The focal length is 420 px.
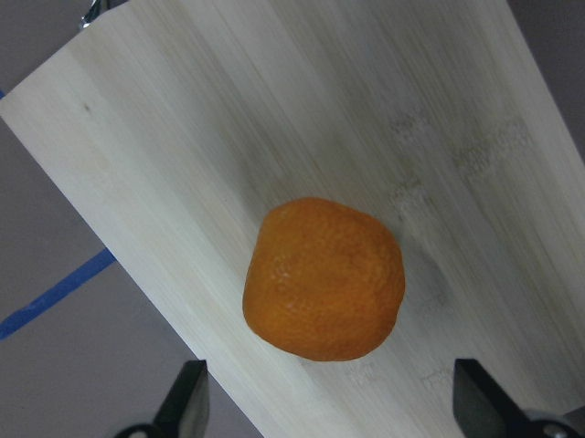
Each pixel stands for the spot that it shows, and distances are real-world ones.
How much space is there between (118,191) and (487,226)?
19.6cm

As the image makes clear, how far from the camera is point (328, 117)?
0.680ft

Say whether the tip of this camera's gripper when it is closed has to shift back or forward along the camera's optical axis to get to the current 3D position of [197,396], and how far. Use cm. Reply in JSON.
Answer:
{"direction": "back", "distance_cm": 2.7}

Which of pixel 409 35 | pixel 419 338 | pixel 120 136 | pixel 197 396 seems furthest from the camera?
pixel 419 338

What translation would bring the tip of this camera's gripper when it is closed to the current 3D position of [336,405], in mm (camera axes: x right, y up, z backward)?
(13, -57, -100)

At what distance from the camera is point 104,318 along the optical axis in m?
0.263

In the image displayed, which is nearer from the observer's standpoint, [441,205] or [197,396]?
[197,396]

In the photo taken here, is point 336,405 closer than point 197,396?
No

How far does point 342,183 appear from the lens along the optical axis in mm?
217

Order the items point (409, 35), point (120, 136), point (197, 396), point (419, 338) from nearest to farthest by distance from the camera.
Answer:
1. point (197, 396)
2. point (409, 35)
3. point (120, 136)
4. point (419, 338)

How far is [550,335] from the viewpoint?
0.238 metres

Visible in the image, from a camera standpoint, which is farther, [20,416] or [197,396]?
[20,416]

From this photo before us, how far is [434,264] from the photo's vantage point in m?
0.228

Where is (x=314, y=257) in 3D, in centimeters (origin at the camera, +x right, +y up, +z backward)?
(0.8, -1.6, -17.6)

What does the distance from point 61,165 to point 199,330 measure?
0.391 ft

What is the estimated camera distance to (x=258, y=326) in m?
0.183

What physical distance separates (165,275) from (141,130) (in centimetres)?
8.1

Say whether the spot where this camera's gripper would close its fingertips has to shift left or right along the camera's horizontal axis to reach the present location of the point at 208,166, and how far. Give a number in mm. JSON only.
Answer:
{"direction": "left", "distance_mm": 57}

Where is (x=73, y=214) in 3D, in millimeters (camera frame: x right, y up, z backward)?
(-127, 2, -241)

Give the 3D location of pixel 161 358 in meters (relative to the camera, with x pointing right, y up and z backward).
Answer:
(-0.086, -0.089, -0.269)

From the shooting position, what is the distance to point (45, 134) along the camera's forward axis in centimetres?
22.0

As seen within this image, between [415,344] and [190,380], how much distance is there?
153 millimetres

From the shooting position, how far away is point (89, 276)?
0.254 meters

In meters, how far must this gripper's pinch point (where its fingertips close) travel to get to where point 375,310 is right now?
0.032

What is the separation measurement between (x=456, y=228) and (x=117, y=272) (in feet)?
0.638

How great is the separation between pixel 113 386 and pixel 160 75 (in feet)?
0.666

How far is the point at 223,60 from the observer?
7.97 inches
